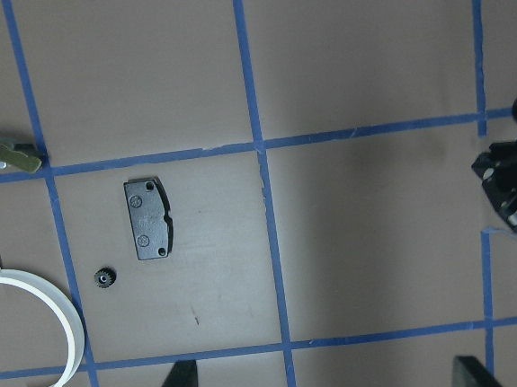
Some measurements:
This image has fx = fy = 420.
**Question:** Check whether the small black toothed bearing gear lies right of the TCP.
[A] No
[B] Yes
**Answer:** [A]

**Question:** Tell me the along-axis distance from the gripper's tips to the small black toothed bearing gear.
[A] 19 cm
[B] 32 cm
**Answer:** [B]

